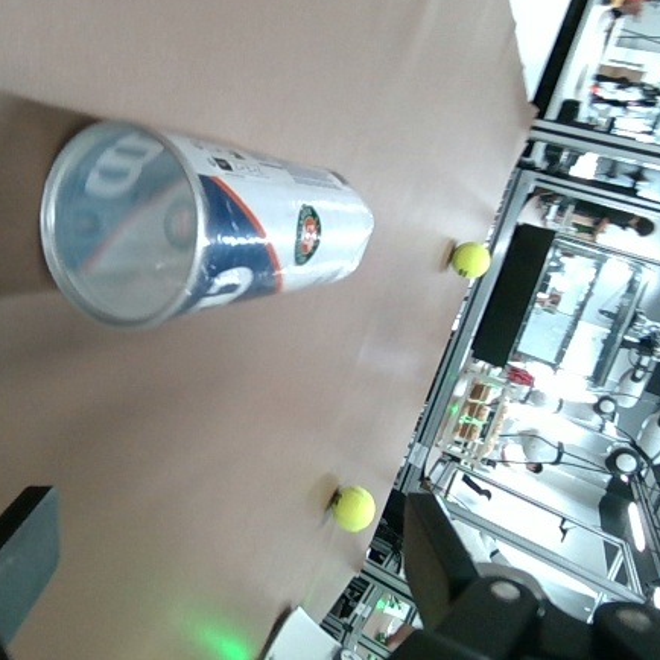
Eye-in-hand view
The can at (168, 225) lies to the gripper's left.
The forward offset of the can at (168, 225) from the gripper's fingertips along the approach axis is 73 mm.
